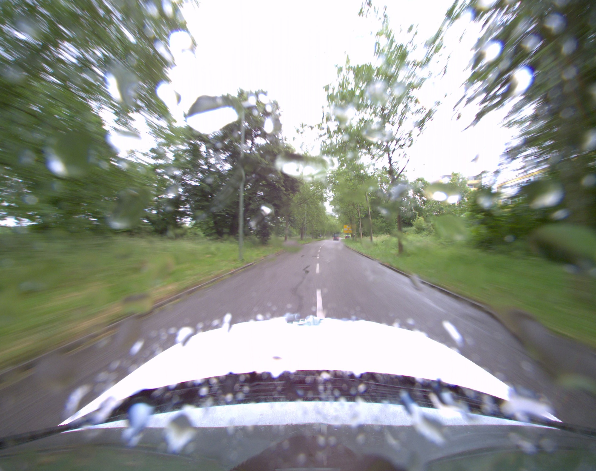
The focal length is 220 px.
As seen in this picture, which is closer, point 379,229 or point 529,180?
point 529,180

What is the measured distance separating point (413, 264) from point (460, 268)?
1737 millimetres

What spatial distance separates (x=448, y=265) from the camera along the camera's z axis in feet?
29.0

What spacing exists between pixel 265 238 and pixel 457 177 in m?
39.3

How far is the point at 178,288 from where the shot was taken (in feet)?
19.4

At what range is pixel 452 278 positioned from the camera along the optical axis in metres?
6.91

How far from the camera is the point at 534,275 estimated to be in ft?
20.8

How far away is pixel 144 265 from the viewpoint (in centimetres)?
819

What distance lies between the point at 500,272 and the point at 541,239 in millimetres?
4098

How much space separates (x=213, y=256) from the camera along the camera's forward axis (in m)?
12.6

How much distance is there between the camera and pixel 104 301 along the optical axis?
4.32 metres

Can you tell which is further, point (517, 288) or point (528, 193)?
point (528, 193)

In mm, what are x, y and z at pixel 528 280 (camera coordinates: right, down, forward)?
(6246, 1261, 6154)

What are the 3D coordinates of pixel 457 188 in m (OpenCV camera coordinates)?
(30.53, -8.89, 43.75)

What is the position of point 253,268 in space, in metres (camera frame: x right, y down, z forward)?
(-2.26, 1.56, 10.42)

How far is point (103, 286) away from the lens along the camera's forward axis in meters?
5.37

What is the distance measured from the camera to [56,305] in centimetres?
401

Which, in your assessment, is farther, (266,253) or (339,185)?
(339,185)

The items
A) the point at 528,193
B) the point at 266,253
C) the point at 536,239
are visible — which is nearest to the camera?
the point at 536,239

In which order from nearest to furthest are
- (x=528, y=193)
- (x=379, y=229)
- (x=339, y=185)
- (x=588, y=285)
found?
(x=588, y=285)
(x=528, y=193)
(x=339, y=185)
(x=379, y=229)

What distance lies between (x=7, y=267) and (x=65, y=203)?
5.24 m

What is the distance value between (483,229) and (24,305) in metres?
18.6

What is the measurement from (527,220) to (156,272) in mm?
18237
